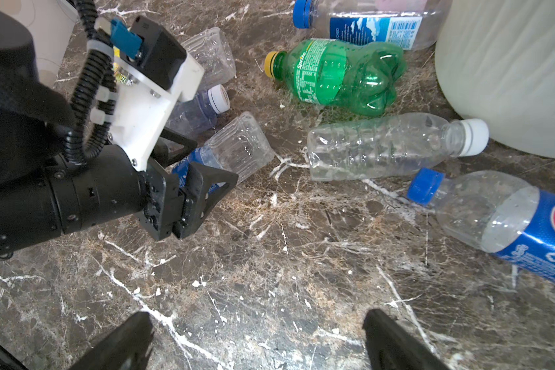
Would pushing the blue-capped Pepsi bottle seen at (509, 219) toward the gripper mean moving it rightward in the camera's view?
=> No.
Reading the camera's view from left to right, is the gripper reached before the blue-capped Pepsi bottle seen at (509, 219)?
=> Yes.
